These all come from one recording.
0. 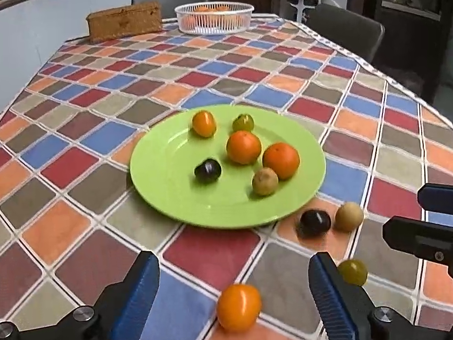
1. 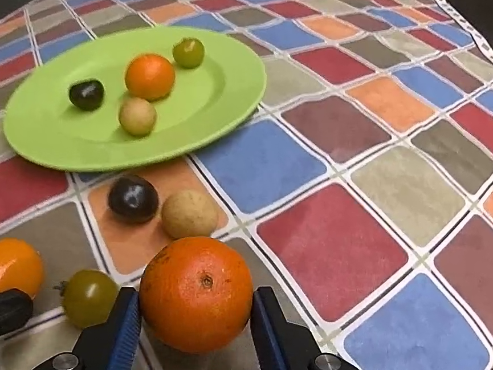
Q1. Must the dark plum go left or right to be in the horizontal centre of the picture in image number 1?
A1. Right.

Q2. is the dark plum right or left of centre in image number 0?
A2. Right.

